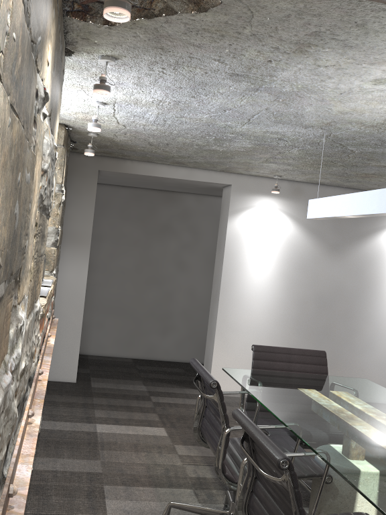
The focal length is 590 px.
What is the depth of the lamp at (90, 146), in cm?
442.0
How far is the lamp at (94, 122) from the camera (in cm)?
339.0
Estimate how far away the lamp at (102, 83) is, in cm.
253.0
